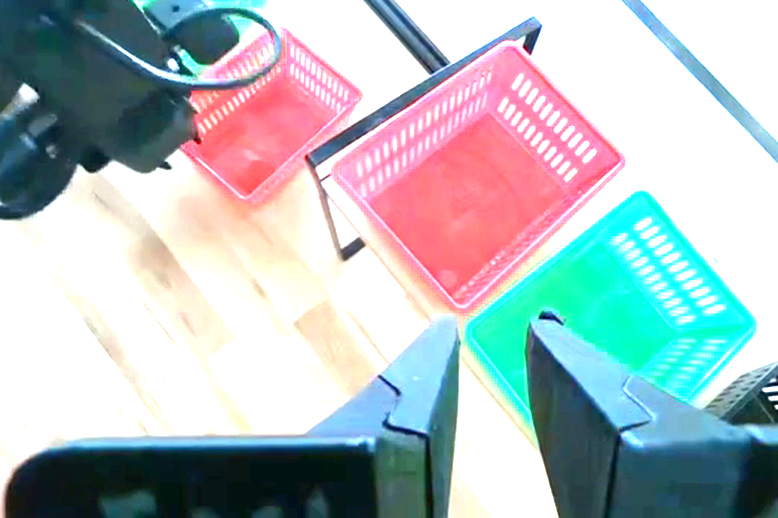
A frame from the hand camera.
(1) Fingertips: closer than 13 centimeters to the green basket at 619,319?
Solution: Nope
